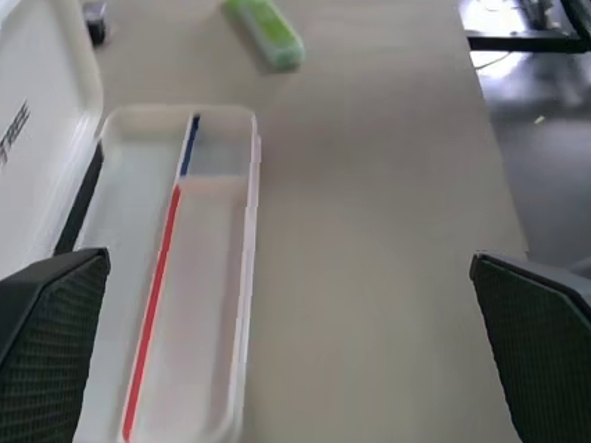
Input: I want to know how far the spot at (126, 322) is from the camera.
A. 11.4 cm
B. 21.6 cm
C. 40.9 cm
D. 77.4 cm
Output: B.
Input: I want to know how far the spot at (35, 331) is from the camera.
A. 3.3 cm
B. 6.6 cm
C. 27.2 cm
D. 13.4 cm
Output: B.
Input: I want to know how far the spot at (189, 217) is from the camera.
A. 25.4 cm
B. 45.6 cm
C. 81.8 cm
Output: A.
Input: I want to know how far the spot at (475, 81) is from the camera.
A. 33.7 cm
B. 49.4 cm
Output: A.
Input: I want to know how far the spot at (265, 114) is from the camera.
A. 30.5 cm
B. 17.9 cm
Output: A.
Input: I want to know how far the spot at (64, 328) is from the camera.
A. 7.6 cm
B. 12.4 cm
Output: A.
